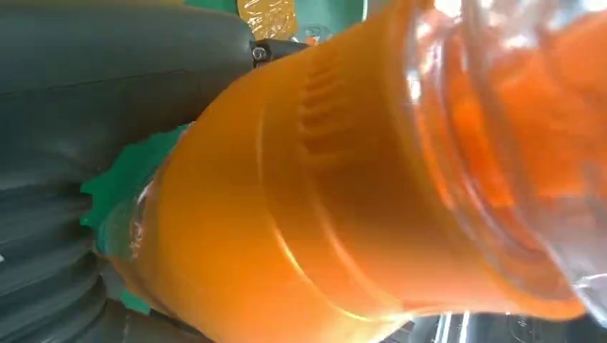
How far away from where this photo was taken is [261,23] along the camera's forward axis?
399mm
